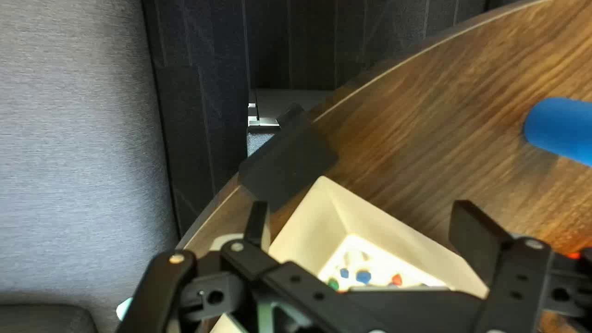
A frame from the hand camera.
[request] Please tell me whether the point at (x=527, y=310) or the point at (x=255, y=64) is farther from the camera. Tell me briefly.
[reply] It's the point at (x=255, y=64).
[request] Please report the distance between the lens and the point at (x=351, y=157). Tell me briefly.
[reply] Looks like 191 millimeters.
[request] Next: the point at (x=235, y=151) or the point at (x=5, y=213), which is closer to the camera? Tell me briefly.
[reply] That's the point at (x=5, y=213).
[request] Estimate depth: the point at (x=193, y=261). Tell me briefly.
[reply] About 106 millimeters.
